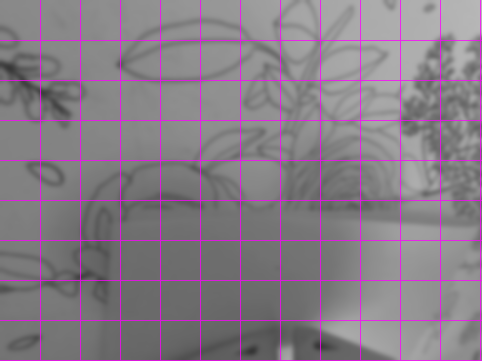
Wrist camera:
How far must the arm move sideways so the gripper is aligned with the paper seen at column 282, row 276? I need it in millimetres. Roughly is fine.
1mm left
